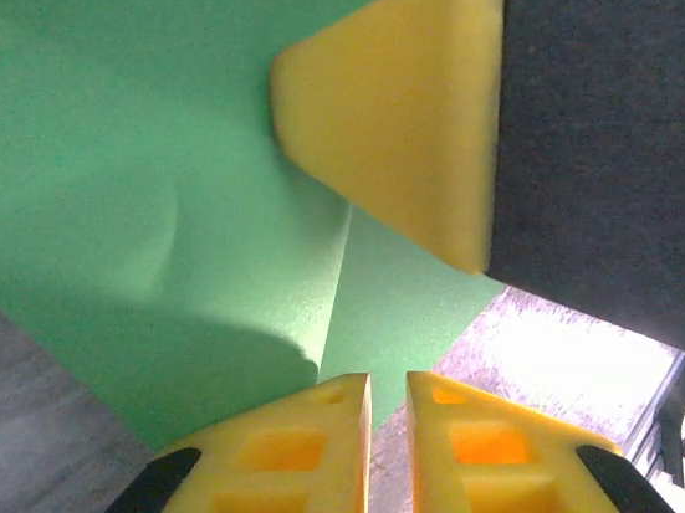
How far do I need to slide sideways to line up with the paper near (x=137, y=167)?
0.034m left.
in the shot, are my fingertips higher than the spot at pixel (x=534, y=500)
Yes.
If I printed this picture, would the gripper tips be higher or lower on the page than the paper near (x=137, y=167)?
Lower.
